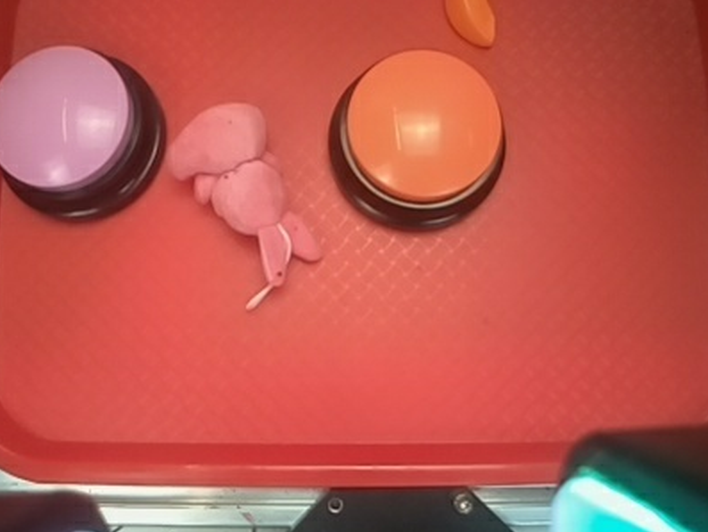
Work out how far the red tray located at (375, 397) is from the camera's viewpoint. (in cm) Roughly is fine. Spell it out. -> Twenty-eight centimetres.
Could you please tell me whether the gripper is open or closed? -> It appears to be open.
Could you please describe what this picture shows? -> A red tray seen from above holds a purple button, an orange button, a pink soft-looking toy and a small orange piece, with parts of the gripper visible along the bottom edge.
